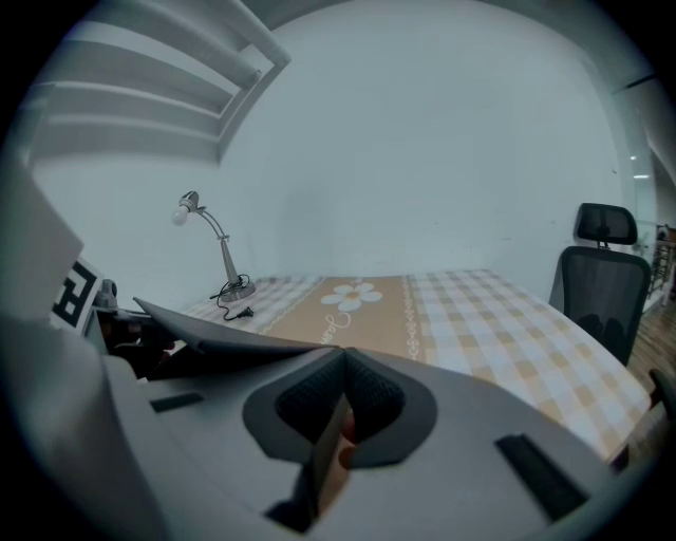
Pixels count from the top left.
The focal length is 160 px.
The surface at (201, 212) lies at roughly 16 inches from the camera.
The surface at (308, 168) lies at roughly 22 inches from the camera.
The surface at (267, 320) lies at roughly 15 inches from the camera.
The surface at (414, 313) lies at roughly 13 inches from the camera.
